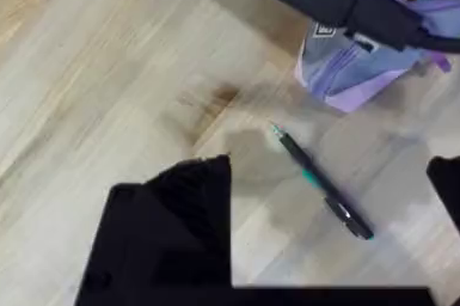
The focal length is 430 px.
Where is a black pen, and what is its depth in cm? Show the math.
Pixel: (339, 207)
Edge pixels: (273, 124), (367, 238)
Span in the image = sqrt((367 - 273)^2 + (238 - 124)^2) = 148 px
Real span ≈ 14.1 cm
Distance from the camera = focal length * real span / span in the image = 430 * 14.1 / 148 = 41.0 cm
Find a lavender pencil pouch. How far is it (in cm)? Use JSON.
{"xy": [345, 71], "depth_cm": 35.5}
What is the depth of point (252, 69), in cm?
43.7
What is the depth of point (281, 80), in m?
0.433
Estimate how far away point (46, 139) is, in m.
0.469
